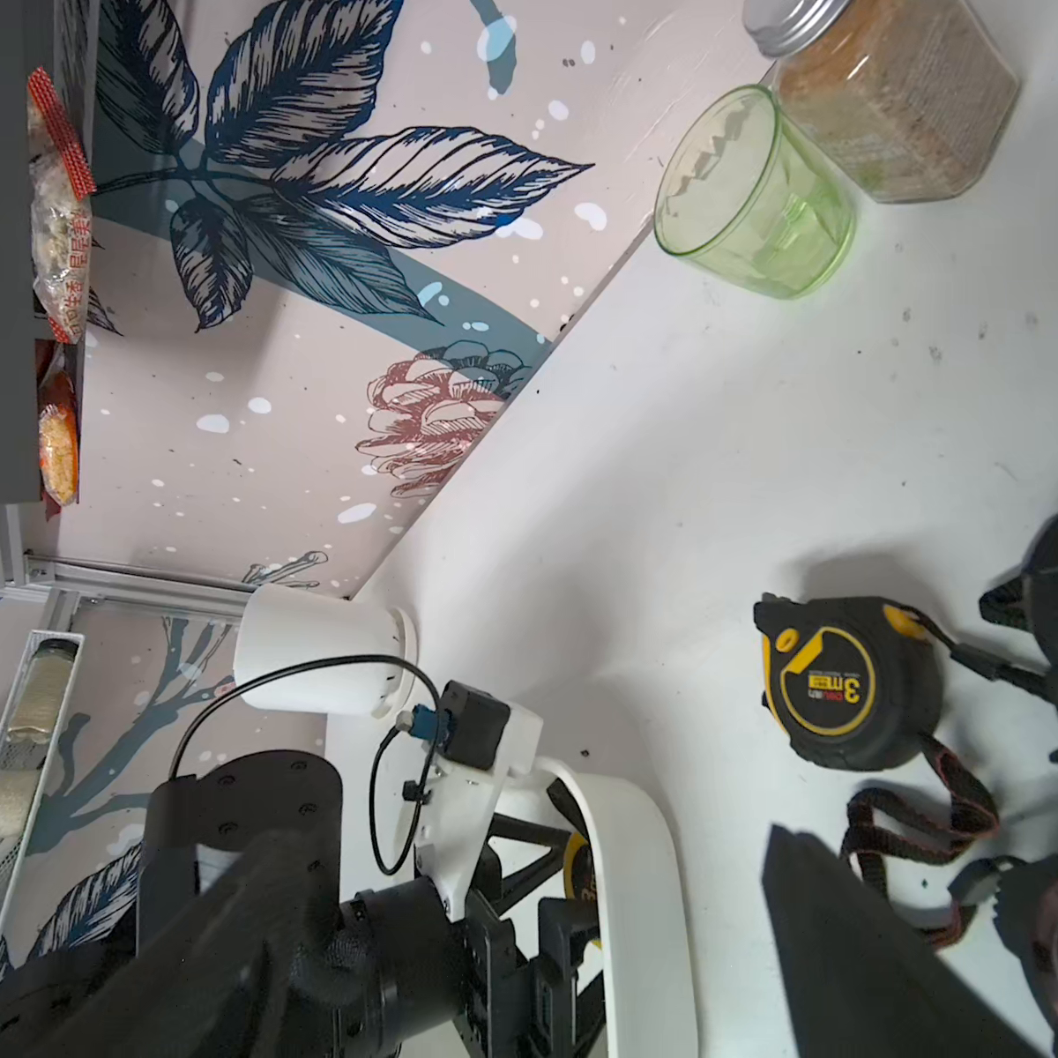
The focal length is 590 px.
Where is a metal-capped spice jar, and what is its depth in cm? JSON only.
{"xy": [894, 82], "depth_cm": 21.7}
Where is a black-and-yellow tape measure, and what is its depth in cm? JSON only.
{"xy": [853, 696], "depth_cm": 22.3}
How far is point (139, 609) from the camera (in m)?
0.870
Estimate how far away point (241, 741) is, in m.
0.866
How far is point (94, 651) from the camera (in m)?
0.818
